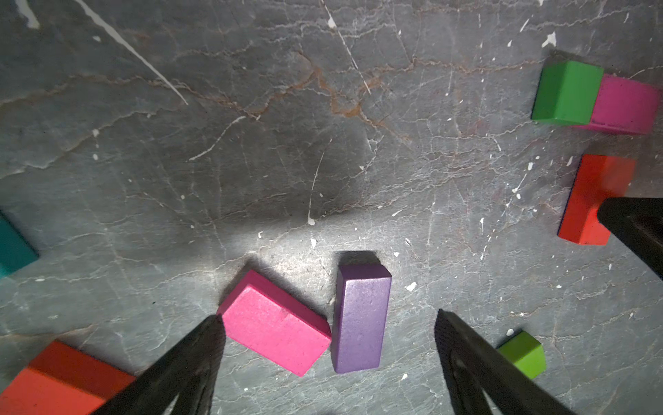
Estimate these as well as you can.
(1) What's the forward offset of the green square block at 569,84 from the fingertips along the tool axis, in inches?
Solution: 3.2
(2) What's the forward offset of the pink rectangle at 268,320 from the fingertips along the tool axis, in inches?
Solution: 0.7
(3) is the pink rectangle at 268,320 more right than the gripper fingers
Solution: No
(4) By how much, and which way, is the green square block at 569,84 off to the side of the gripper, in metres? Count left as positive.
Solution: -0.136
